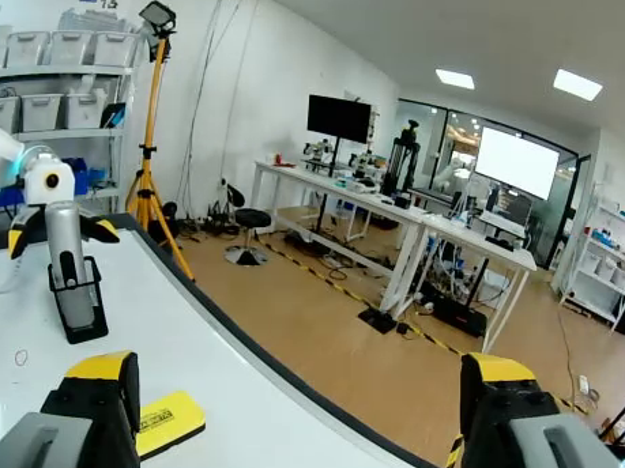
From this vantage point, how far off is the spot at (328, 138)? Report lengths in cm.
386.1 cm
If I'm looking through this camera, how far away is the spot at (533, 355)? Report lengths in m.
1.660 m
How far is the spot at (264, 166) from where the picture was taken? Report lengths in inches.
93.7 in
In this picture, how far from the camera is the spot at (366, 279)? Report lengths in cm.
244.7 cm
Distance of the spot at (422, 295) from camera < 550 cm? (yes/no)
Yes
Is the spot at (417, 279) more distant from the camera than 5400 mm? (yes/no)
No
